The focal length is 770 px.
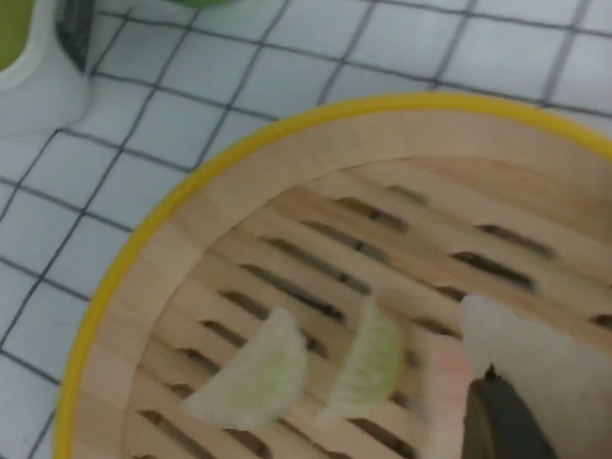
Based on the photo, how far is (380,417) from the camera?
0.862ft

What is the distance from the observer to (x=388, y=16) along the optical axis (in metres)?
0.394

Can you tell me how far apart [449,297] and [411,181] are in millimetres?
51

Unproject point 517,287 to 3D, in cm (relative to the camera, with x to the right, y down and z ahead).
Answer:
(7.5, 2.1, 27.6)

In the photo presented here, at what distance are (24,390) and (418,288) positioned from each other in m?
0.198

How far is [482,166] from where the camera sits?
0.980 feet

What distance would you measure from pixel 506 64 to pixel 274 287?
0.151 metres

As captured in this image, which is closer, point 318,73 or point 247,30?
point 318,73

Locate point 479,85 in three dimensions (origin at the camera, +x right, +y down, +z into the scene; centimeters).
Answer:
(7.8, -6.5, 35.5)

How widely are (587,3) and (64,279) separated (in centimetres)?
27.9

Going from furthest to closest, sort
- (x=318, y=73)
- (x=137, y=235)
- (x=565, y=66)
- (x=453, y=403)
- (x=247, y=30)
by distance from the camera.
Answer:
1. (x=247, y=30)
2. (x=318, y=73)
3. (x=565, y=66)
4. (x=137, y=235)
5. (x=453, y=403)

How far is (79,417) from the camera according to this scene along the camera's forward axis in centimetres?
26.6

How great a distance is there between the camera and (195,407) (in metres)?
0.266

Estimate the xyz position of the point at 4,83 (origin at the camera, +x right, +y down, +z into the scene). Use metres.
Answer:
(-0.150, -0.073, 0.378)

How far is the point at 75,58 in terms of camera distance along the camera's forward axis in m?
0.416

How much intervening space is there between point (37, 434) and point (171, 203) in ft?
0.436

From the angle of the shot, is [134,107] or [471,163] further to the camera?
[134,107]

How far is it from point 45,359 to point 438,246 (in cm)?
19.6

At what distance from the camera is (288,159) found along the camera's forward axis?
30.9 centimetres

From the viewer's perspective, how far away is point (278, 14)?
42.1cm

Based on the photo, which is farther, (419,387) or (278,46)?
(278,46)

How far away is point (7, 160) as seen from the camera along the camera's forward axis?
0.438 meters

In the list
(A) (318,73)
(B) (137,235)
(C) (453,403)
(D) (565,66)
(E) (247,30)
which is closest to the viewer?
(C) (453,403)
